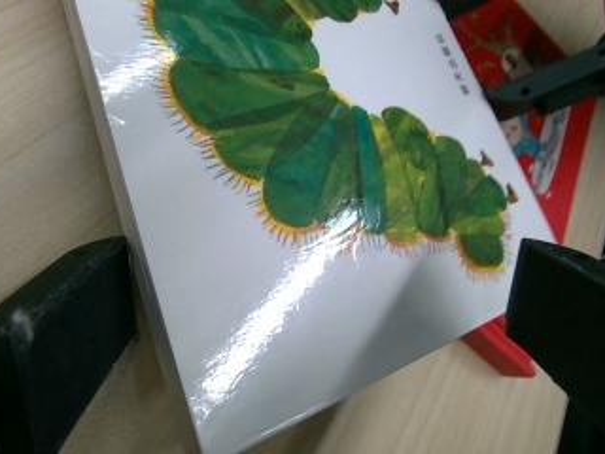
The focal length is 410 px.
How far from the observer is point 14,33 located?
10.2cm

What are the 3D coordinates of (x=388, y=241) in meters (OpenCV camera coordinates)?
(0.020, 0.003, 0.099)

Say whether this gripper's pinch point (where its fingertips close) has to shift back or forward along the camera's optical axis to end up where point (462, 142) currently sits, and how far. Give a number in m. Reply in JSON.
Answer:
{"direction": "forward", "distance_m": 0.022}

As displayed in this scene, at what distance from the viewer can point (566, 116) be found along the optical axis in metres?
0.204

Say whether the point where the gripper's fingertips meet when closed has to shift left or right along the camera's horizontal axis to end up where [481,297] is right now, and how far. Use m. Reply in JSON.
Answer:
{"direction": "right", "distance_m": 0.042}

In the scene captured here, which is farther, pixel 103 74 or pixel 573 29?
pixel 573 29

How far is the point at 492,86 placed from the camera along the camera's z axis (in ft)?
0.594

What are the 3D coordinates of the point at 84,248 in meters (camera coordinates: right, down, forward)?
(-0.042, 0.004, 0.076)

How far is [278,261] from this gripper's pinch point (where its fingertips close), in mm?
31

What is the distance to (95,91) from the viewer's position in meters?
0.082

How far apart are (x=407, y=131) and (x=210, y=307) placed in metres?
0.074

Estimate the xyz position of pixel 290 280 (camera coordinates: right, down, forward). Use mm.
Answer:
(-3, 11, 85)

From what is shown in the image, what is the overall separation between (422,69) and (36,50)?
112 millimetres

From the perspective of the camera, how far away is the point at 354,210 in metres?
0.097

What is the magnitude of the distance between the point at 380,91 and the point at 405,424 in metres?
0.097

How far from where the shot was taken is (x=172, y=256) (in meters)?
0.077

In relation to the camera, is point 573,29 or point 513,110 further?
point 573,29

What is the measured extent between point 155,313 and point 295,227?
3.3 cm

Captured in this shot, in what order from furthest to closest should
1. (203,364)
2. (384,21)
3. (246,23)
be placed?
(384,21)
(246,23)
(203,364)

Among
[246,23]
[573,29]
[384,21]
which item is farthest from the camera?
[573,29]

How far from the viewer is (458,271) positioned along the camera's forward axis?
0.351 ft

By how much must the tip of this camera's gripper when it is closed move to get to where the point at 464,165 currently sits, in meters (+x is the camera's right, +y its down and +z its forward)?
(0.047, -0.027, 0.019)

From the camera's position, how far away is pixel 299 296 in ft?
0.278

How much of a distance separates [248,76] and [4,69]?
0.062 metres

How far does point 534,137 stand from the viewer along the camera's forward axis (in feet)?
0.605

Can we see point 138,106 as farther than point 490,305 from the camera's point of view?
No

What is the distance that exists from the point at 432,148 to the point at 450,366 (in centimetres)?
7.1
